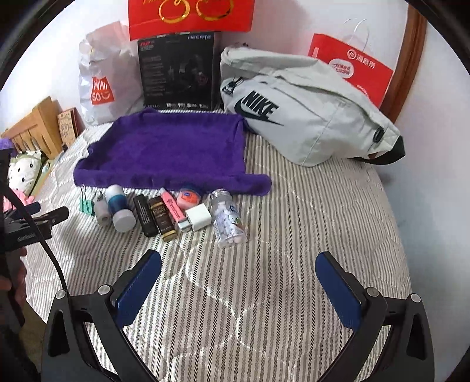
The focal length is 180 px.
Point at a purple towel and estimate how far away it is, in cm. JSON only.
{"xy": [149, 149], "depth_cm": 34.1}
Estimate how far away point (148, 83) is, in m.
0.38
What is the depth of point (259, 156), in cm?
35.9
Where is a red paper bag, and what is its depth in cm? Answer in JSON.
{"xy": [356, 66], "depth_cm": 28.2}
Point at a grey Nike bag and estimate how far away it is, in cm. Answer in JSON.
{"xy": [294, 101], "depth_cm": 28.4}
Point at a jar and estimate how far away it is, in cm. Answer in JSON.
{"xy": [229, 230], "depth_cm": 23.0}
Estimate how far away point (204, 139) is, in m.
0.37
